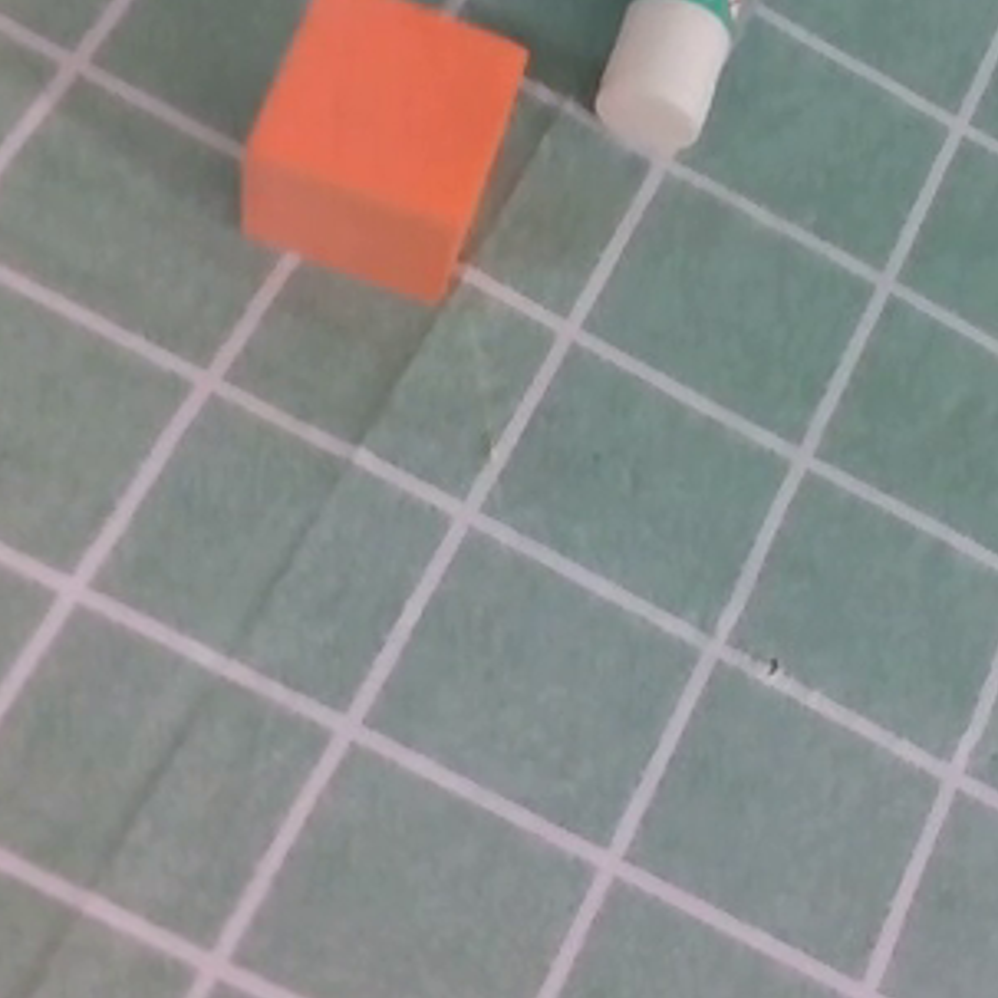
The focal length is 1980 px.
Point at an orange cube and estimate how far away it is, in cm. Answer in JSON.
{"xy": [393, 97], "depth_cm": 32.6}
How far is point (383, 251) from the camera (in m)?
0.339
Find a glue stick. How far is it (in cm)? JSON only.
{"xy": [657, 87], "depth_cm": 36.3}
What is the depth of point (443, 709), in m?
0.331
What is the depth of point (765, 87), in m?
0.392
